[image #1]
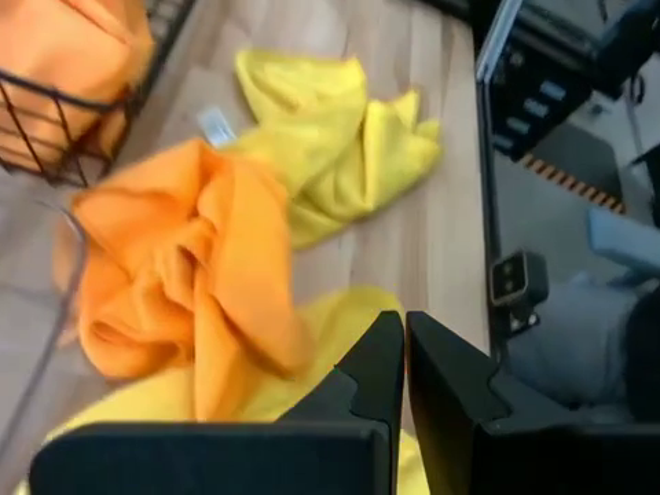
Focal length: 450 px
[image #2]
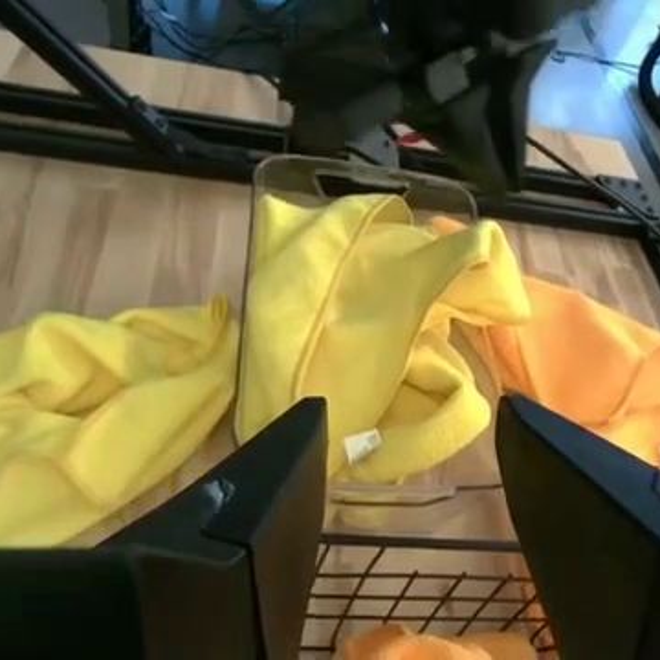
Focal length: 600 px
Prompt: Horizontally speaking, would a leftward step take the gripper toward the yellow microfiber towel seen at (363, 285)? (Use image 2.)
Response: Yes

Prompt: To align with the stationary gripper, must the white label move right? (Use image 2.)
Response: Yes

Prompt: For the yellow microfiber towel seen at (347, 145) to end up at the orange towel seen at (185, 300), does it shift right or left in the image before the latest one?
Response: Left

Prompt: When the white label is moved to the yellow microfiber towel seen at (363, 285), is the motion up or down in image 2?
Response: Up

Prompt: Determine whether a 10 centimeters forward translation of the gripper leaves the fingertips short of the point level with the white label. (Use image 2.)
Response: Yes

